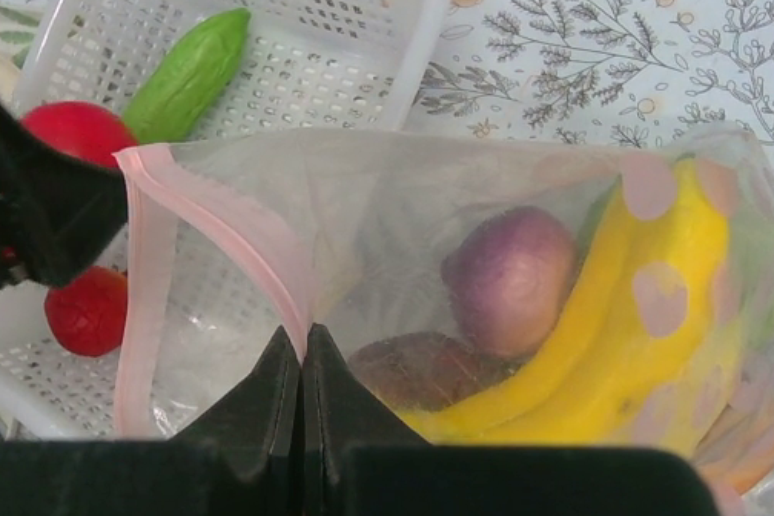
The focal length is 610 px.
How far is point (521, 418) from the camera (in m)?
0.251
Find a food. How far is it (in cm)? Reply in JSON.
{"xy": [191, 77], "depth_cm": 42.5}
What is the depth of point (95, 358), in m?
0.451
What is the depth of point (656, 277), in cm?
23.2
